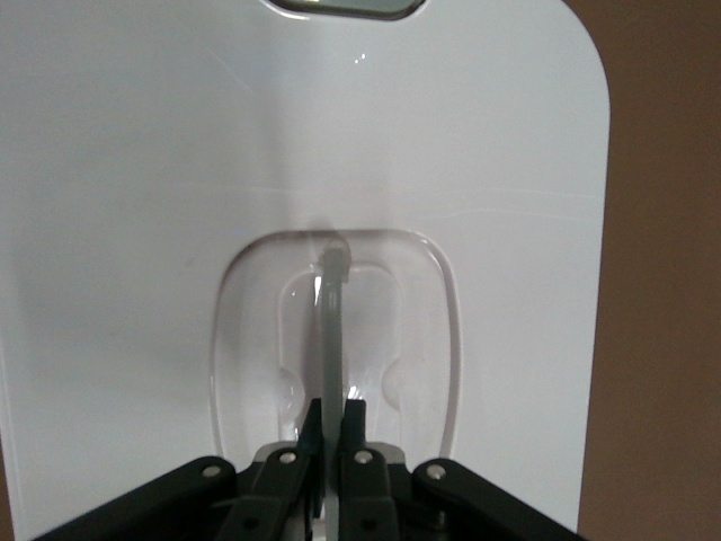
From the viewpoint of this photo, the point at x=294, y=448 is 12 centimeters away.
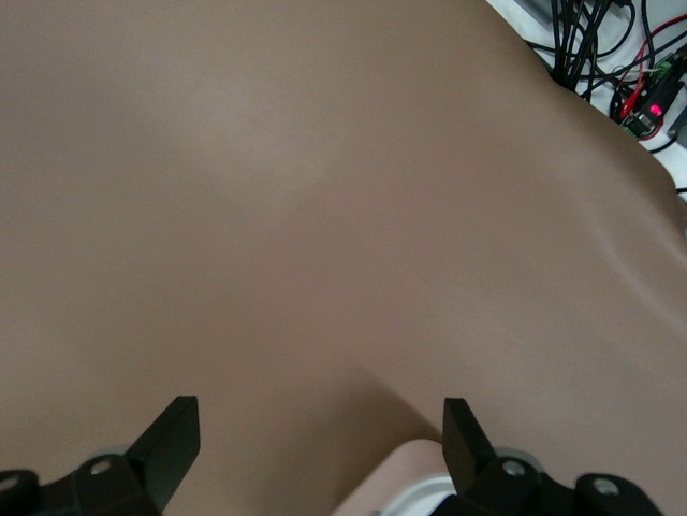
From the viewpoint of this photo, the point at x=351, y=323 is 53 centimeters away.
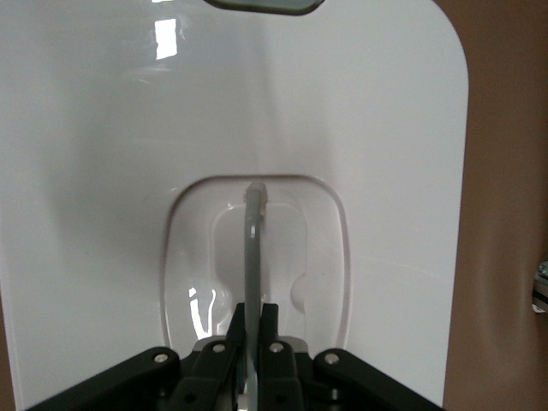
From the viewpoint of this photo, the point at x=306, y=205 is 17 centimeters away.
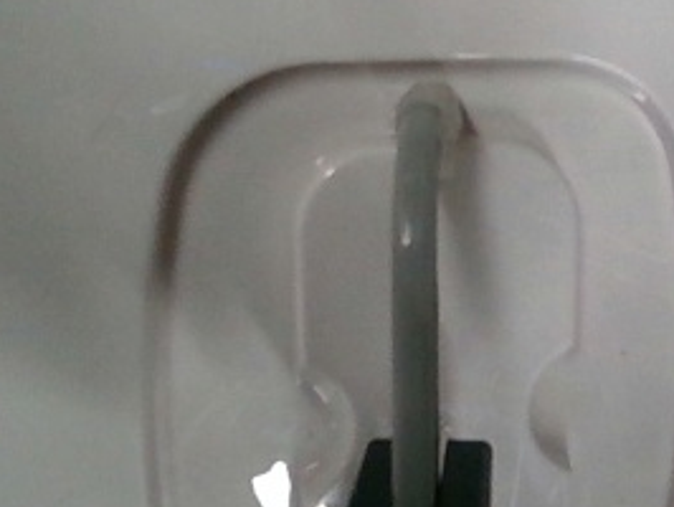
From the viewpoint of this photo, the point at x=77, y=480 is 17 centimeters away.
